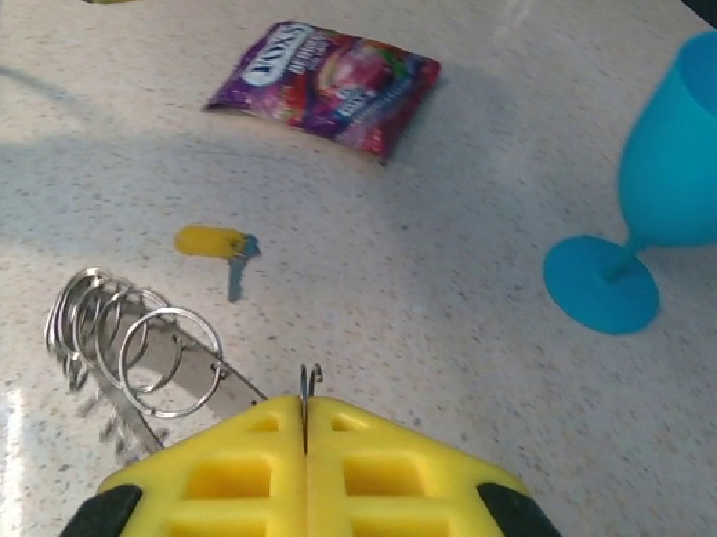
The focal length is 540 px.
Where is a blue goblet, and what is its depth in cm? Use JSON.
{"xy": [684, 151], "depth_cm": 23.3}
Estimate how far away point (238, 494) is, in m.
0.07
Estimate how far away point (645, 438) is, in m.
0.30
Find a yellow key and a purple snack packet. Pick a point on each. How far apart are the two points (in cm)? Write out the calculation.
Yellow key: pixel (213, 243), depth ≈ 36.8 cm
Purple snack packet: pixel (325, 82), depth ≈ 42.9 cm
Gap in the image plane ≈ 14.9 cm
Depth gap = 42.9 - 36.8 = 6.1 cm
Distance = √(gap in the image plane² + depth gap²) = √(14.9² + 6.1²) = 16.1 cm
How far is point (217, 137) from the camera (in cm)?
43.2
